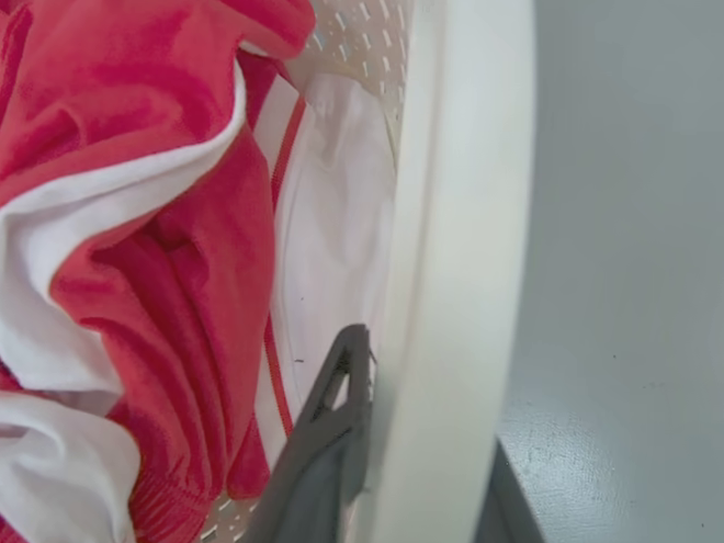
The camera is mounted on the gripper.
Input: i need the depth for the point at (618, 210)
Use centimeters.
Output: ~32.0 cm
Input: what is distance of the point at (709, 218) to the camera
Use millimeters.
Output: ~322 mm
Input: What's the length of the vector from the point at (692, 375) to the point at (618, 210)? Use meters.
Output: ~0.105 m
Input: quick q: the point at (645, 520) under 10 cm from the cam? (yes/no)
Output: No
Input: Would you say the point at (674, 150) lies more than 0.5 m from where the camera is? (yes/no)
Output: No
